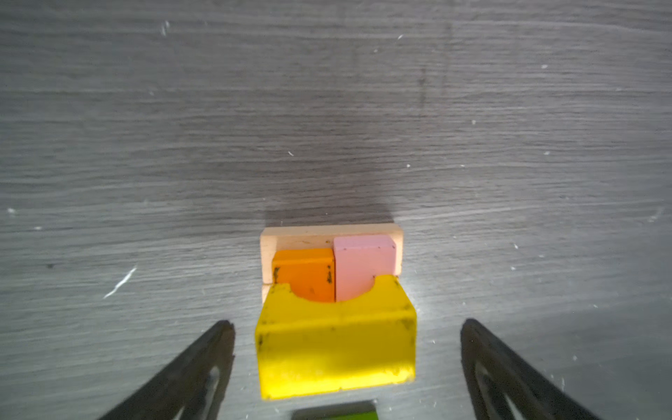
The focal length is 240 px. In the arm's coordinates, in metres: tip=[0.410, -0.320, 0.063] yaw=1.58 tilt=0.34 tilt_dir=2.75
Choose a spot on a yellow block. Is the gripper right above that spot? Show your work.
Yellow block: at (334, 349)
Where the gripper would land: (342, 336)
Offset right in the image ≈ -0.004 m
Offset up in the image ≈ 0.003 m
Image right, in the arm's axes = (cos(yaw), sin(yaw)) = (cos(1.58), sin(1.58)) = (-0.009, 1.000)
Image up, in the arm's axes = (-sin(yaw), cos(yaw)) = (-1.000, -0.009)
Move = offset right × image right + offset up × image up = -0.004 × (-0.009, 1.000) + 0.003 × (-1.000, -0.009) = (-0.003, -0.004) m
New position = tip + move = (0.410, -0.320) + (-0.003, -0.004) = (0.407, -0.324) m
Length of the move = √((-0.003)² + (-0.004)²) = 0.005 m
Lined up (within 0.02 m)? 0.005 < 0.02, so yes
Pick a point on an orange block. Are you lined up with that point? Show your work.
Orange block: at (303, 270)
Where the gripper would land: (342, 336)
Offset right in the image ≈ -0.015 m
Offset up in the image ≈ 0.018 m
Image right, in the arm's axes = (cos(yaw), sin(yaw)) = (cos(1.58), sin(1.58)) = (-0.009, 1.000)
Image up, in the arm's axes = (-sin(yaw), cos(yaw)) = (-1.000, -0.009)
Move = offset right × image right + offset up × image up = -0.015 × (-0.009, 1.000) + 0.018 × (-1.000, -0.009) = (-0.018, -0.015) m
New position = tip + move = (0.410, -0.320) + (-0.018, -0.015) = (0.392, -0.335) m
Length of the move = √((-0.018)² + (-0.015)²) = 0.023 m
Lined up (within 0.02 m)? 0.023 ≥ 0.02, so no
